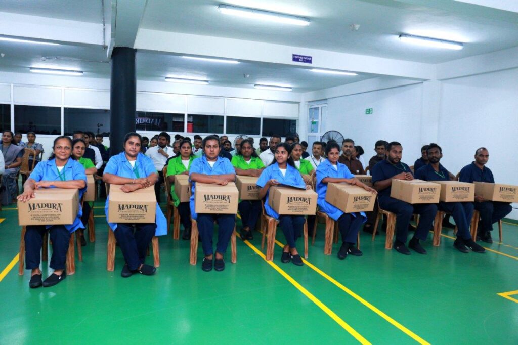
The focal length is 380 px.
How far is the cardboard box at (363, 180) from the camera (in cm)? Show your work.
Edges: (354, 177), (371, 180)
True size ≈ 23.9 cm
Size in the image = √((371 - 354)² + (180 - 177)²) = 17 px
Depth = focal length × true size / size in the image = 380 × 23.9 / 17 = 534.2 cm
